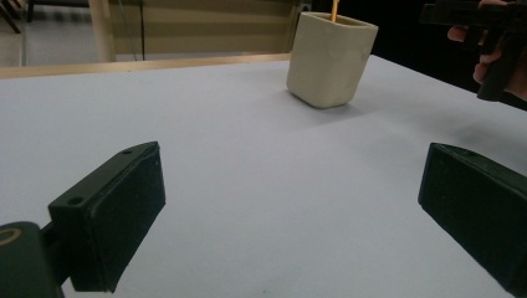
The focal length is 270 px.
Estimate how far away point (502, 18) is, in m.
0.286
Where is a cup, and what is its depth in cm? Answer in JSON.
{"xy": [333, 44], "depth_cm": 31.4}
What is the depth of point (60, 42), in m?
2.334
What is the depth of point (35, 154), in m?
0.208
